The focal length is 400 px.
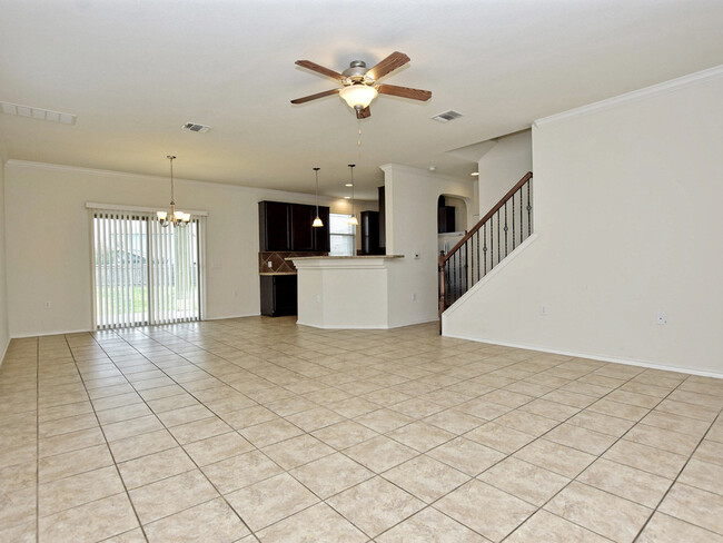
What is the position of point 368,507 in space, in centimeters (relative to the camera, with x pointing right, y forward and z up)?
(3, 182, -107)

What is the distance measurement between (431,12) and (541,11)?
0.73m

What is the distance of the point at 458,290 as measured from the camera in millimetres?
7453

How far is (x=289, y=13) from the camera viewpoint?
8.49 feet

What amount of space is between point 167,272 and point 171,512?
21.2ft

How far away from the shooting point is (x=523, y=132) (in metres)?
5.86

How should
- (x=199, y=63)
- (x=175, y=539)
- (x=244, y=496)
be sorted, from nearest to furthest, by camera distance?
(x=175, y=539)
(x=244, y=496)
(x=199, y=63)

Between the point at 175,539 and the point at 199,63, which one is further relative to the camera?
the point at 199,63

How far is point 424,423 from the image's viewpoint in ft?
8.98

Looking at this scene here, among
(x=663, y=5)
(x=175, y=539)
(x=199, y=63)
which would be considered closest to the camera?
(x=175, y=539)

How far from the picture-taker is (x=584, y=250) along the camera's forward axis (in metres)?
4.42

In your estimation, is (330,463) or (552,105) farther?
(552,105)

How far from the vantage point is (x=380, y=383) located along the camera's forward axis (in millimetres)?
3652

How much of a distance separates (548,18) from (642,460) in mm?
2807

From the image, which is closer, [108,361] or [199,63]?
[199,63]

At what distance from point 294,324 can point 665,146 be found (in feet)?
19.3

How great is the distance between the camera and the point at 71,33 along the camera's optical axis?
9.09 feet

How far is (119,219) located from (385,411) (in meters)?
6.31

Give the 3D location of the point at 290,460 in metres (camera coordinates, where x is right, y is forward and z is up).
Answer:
(-0.40, 2.26, -1.07)

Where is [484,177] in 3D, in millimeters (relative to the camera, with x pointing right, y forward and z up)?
(2001, 6516, 1530)

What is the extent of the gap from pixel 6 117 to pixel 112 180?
9.00ft

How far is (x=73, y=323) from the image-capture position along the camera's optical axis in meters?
6.64

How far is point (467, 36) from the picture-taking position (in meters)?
2.90
